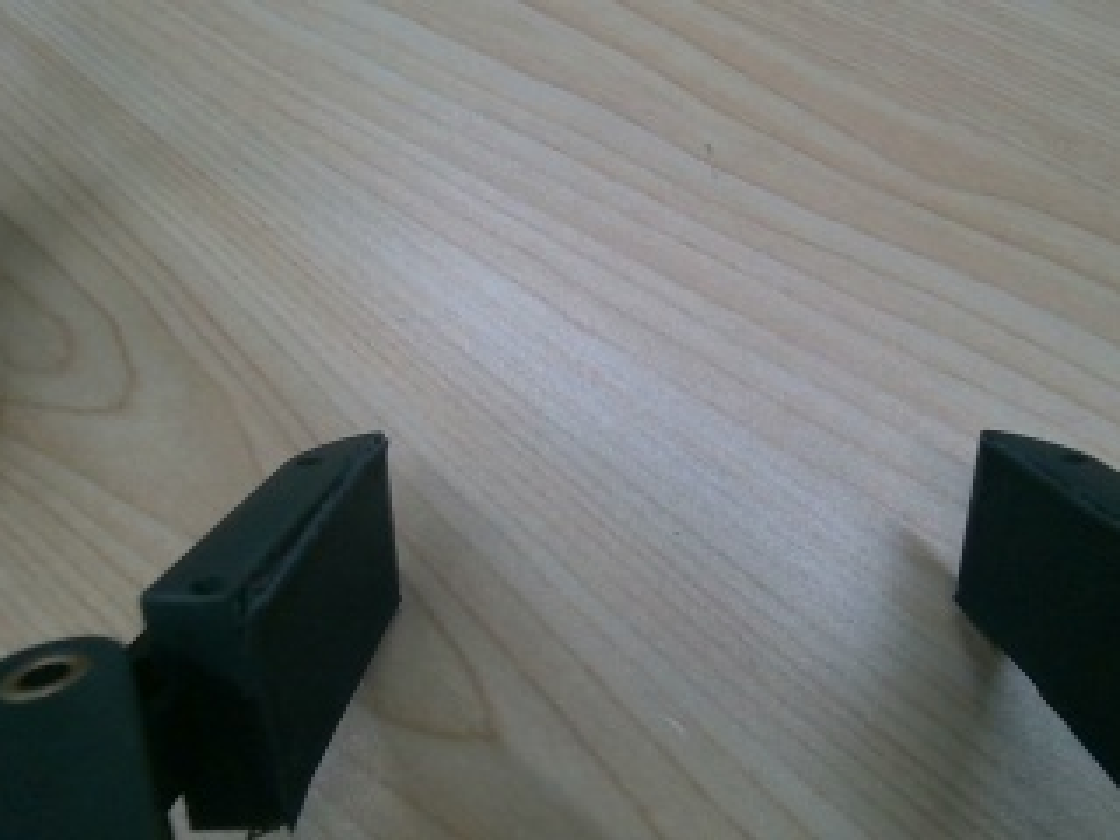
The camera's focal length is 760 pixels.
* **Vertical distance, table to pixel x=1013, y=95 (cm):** 0
